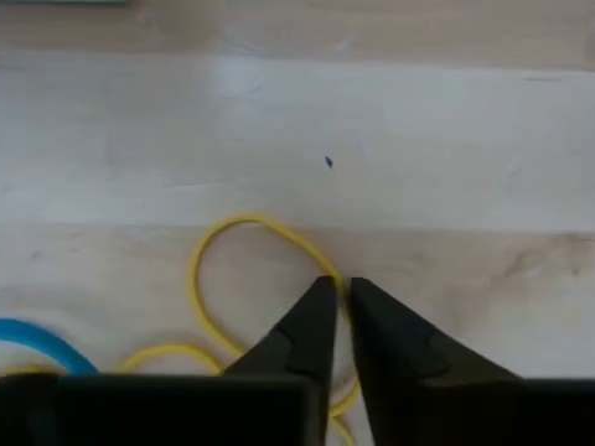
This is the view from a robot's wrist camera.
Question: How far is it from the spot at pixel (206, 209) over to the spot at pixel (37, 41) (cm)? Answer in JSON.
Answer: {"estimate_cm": 5.6}

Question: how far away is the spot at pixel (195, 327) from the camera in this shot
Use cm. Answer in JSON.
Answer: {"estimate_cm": 10.6}

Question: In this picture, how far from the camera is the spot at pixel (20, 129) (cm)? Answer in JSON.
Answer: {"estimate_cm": 9.9}

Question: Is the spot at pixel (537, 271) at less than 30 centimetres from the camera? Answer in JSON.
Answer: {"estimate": true}

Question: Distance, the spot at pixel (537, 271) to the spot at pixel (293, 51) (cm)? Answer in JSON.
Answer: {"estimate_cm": 8.8}

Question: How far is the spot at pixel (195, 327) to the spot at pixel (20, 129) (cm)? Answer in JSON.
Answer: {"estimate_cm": 6.5}

